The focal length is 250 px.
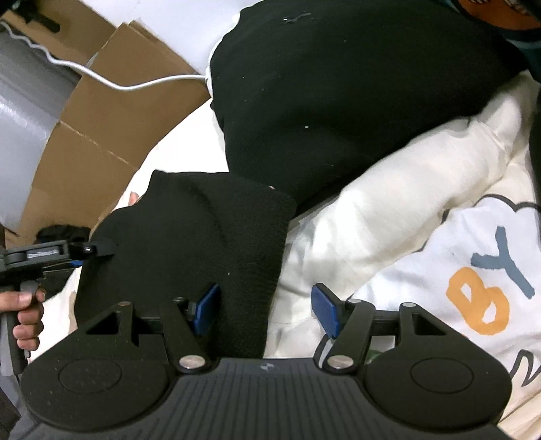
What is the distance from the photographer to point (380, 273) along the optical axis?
0.13 meters

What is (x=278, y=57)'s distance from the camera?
0.17 m

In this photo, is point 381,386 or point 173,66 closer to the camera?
point 381,386

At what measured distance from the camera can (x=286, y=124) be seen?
6.36 inches

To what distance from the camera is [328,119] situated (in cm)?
15.0

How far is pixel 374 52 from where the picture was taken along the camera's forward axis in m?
0.13

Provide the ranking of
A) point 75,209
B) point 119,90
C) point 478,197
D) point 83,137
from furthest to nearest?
point 75,209
point 83,137
point 119,90
point 478,197

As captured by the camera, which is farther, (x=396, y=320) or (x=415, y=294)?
(x=415, y=294)

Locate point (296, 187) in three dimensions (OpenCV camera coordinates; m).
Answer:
(0.017, -0.027, 0.158)

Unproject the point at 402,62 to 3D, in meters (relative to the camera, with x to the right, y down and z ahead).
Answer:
(0.088, -0.110, 0.121)

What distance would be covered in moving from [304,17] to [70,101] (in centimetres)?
43.0

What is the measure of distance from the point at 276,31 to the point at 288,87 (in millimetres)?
79

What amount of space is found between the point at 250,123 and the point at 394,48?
12.0 centimetres

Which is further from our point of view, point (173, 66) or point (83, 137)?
point (83, 137)

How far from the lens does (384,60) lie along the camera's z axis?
127mm

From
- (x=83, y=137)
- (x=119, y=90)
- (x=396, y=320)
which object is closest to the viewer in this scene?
(x=396, y=320)

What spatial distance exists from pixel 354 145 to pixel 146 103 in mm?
398

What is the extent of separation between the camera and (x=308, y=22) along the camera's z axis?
0.15 metres

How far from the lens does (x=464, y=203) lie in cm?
11.0

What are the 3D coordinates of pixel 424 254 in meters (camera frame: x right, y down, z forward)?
(0.081, 0.012, 0.114)

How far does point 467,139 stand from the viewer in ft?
0.37

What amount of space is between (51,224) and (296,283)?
772mm

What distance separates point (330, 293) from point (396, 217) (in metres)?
0.06
